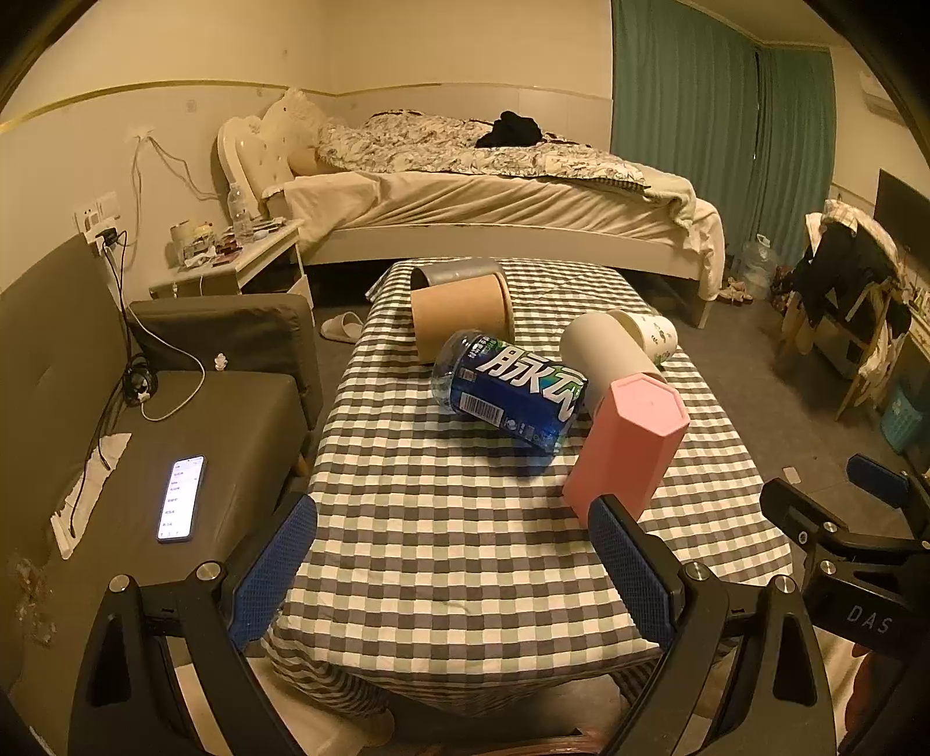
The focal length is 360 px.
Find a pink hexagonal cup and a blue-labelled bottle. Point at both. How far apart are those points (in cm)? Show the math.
Pink hexagonal cup: at (628, 448), depth: about 17.8 cm
Blue-labelled bottle: at (512, 390), depth: about 24.5 cm
Difference across the image: about 6.4 cm
Depth difference = 24.5 - 17.8 = 6.7 cm
Distance = sqrt(difference across the image^2 + depth difference^2) = sqrt(6.4^2 + 6.7^2) = 9.3 cm
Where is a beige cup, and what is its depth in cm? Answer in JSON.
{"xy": [605, 349], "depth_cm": 27.1}
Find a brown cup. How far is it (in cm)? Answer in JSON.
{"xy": [460, 314], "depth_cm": 30.9}
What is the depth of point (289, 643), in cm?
16.4
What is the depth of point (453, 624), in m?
0.178
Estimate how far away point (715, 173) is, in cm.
201.9
